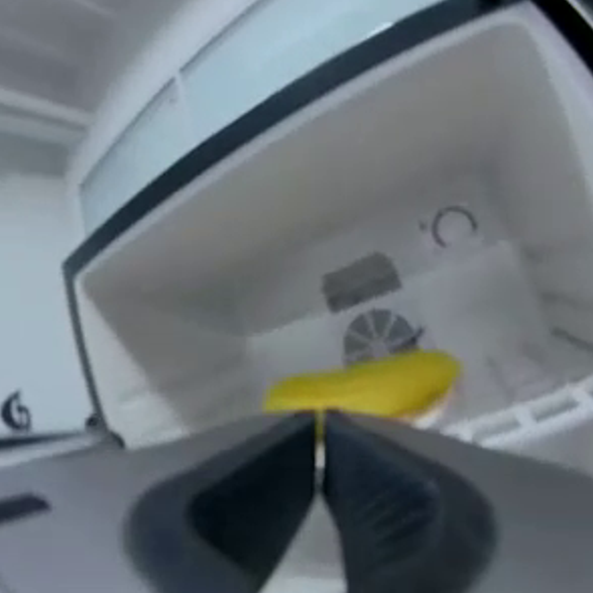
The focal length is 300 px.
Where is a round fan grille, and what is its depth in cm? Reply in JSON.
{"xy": [376, 335], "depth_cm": 31.9}
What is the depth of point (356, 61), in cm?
13.1
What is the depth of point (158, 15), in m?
1.309
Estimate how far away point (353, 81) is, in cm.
13.1
